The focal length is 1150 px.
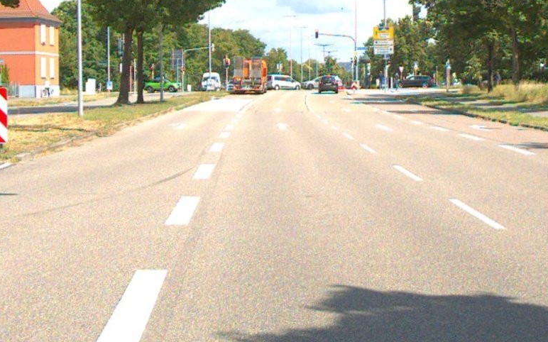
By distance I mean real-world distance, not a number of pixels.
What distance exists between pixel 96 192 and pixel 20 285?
703cm

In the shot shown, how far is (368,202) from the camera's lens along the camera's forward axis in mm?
14424

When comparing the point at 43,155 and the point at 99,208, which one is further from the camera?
the point at 43,155

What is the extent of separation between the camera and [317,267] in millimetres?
9396

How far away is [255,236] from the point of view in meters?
11.2

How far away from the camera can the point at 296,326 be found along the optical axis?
720 cm

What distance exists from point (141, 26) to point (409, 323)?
196 ft

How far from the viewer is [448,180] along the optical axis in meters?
17.8

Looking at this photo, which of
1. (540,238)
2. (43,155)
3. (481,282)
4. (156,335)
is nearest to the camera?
(156,335)

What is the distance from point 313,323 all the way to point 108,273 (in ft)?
7.67

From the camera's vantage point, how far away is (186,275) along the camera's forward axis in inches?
351

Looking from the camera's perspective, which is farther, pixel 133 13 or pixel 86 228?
pixel 133 13

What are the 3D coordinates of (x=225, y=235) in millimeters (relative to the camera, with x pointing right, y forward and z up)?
(-469, 11130, -587)

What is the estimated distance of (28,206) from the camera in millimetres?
13720

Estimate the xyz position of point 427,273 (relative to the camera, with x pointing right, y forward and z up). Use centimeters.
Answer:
(122, 914, -77)

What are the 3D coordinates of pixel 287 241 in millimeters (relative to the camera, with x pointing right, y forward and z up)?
(131, 10844, -630)

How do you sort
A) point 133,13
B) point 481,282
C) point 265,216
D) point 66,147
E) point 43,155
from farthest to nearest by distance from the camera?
point 133,13 > point 66,147 > point 43,155 > point 265,216 > point 481,282

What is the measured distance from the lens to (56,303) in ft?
26.0

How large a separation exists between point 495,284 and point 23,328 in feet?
11.7

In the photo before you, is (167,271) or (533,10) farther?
(533,10)

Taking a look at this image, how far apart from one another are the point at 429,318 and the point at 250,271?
82.1 inches

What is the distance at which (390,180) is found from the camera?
17698mm

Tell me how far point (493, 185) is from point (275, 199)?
13.3 feet
